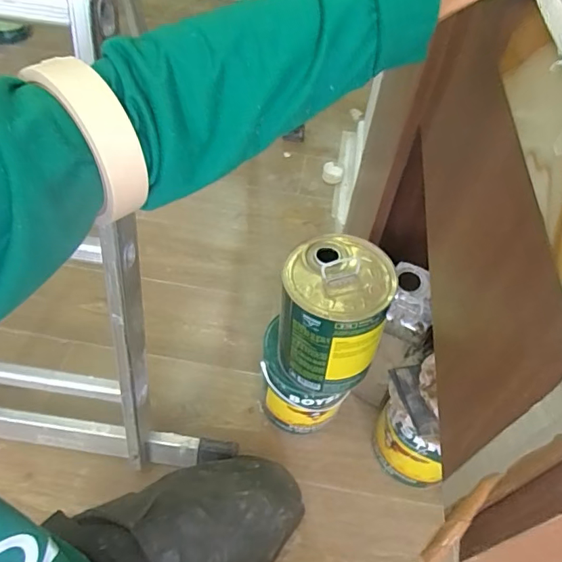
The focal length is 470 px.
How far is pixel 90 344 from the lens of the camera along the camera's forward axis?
104.1 cm

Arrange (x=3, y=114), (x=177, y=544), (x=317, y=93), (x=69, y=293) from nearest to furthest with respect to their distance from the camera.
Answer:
(x=3, y=114) < (x=317, y=93) < (x=177, y=544) < (x=69, y=293)

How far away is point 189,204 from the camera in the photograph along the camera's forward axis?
4.393 feet

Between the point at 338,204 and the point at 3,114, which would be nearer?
the point at 3,114

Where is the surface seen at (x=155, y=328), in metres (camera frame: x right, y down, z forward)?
(-0.281, 0.105, 1.062)

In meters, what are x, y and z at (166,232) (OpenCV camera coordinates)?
(-0.307, -0.130, 1.268)

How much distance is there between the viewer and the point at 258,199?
139.0cm

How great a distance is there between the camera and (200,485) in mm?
678

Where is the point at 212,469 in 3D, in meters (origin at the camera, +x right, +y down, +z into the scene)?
(-0.105, 0.290, 0.729)

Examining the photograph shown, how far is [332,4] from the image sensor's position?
0.269m

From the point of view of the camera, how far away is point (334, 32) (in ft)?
0.912

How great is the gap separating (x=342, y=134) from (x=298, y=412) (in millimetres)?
1068

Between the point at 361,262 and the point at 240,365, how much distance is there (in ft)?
1.472

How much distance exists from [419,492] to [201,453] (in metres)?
0.408

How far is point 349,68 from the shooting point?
0.299 m

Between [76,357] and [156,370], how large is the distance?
0.175 m

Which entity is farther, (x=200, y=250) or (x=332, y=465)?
(x=200, y=250)

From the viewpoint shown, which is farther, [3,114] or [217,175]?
[217,175]

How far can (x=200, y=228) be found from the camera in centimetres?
129.5

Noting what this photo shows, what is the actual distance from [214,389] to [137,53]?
805mm

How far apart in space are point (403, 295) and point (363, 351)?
0.167 metres

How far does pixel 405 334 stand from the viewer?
82.9 cm

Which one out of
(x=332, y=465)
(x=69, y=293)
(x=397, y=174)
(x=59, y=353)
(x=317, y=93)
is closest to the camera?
(x=317, y=93)
